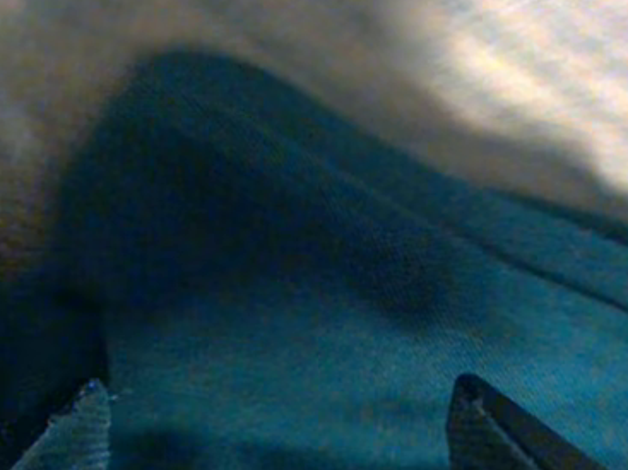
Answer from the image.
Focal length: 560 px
(1) Find the depth of the point at (5, 23). No need to be exact. Don't use digits.
Solution: One hundred four millimetres
(2) Quick one: how much further out is the point at (570, 99) than the point at (45, 340)? No need to be exact. Don't use digits.
Solution: Forty-two millimetres
(3) Please report the distance between the lens and the point at (151, 31). No need to be exact. Don't use digits.
Solution: One hundred sixteen millimetres
